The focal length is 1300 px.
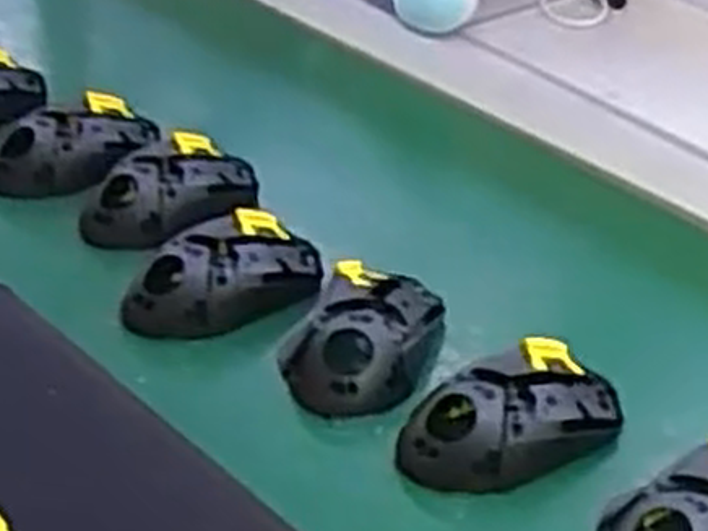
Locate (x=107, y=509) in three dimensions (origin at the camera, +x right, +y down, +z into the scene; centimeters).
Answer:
(-10.7, 10.6, 56.3)

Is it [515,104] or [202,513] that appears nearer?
[202,513]

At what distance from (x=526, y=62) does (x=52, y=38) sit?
391 millimetres

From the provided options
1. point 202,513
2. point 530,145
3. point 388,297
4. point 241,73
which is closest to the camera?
point 202,513

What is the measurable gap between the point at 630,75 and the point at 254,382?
0.461 meters

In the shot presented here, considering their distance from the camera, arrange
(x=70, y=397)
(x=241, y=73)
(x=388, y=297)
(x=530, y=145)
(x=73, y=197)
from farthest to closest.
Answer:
(x=241, y=73)
(x=530, y=145)
(x=73, y=197)
(x=388, y=297)
(x=70, y=397)

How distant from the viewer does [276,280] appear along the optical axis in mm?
717

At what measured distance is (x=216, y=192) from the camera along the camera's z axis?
78.7cm

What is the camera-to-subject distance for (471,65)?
101.1cm

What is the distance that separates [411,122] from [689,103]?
20.3cm

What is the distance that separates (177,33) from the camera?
106.2 cm

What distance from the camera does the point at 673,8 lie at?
1089mm

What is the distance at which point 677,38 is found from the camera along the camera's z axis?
1.050 meters

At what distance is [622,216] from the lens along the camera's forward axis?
81.6 cm

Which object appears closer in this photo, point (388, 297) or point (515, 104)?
point (388, 297)

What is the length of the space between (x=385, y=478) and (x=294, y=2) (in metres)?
0.546

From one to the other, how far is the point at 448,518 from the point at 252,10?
0.579 metres

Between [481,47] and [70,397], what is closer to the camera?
[70,397]

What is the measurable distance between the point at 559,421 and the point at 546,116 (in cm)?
36.0

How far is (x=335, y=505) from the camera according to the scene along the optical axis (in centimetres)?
61.2

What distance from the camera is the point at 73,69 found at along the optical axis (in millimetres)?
1067

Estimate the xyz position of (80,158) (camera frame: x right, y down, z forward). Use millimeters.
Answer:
(-170, -66, 816)

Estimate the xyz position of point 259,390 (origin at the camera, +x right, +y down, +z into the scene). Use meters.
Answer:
(-0.048, 0.064, 0.659)
